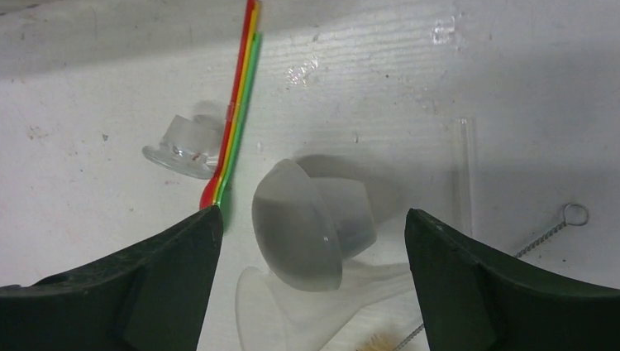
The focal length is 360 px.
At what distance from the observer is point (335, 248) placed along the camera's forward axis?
0.153 meters

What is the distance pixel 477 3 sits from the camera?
142mm

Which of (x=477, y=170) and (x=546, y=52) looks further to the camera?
(x=477, y=170)

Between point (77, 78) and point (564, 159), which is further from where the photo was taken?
point (77, 78)

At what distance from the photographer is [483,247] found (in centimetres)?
9.7

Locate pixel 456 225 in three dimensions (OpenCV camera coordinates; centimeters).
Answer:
(6.9, 2.4, 16.7)

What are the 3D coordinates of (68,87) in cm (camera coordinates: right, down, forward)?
(-15.7, -5.7, 23.5)

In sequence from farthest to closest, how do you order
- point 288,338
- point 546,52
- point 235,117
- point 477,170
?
point 288,338 > point 235,117 > point 477,170 > point 546,52

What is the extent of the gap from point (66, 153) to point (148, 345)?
218 millimetres

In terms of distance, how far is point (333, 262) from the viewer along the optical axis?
0.154m

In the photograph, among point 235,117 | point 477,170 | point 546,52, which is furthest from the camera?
point 235,117

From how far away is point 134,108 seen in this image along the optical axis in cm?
21.9

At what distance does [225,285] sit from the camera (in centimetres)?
22.9

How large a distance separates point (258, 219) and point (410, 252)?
70 millimetres

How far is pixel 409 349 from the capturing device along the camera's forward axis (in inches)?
7.60

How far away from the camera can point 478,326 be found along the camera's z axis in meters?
0.082

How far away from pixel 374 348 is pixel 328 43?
0.165 m

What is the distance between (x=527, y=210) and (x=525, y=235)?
0.012 metres

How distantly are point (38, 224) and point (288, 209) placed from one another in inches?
9.45

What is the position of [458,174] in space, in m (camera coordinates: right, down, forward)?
(0.068, -0.001, 0.161)

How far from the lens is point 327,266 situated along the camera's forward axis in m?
0.154

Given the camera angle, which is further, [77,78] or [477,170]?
[77,78]

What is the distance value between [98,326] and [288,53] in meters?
0.143
